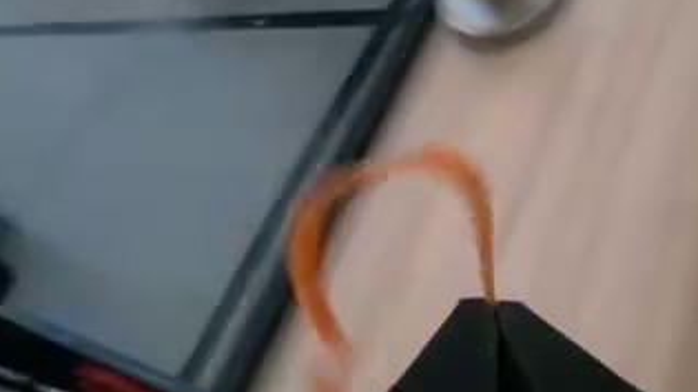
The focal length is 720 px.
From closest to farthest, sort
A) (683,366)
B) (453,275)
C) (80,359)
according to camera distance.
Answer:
(80,359)
(683,366)
(453,275)

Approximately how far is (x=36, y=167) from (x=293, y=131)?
122.5 cm

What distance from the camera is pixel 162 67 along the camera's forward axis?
2694 mm

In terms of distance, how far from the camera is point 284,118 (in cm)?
212.0

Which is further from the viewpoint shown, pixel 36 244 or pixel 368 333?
pixel 36 244

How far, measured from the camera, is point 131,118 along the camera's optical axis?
2.600 m

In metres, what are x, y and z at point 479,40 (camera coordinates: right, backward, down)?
(0.097, -0.524, -0.114)

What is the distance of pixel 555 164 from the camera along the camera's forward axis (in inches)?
17.10

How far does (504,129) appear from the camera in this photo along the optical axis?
47.3 centimetres

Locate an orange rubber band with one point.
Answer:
(382, 242)

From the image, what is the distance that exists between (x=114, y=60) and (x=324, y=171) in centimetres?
263.3

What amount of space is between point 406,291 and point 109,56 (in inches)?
109.72

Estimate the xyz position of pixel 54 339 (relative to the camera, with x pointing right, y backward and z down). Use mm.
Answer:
(-101, -259, 50)

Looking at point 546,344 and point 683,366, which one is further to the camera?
point 683,366

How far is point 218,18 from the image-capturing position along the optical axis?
2.697 meters

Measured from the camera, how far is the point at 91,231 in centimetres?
232.9

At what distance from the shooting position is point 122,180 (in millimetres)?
2405

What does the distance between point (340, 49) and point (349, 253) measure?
1745mm
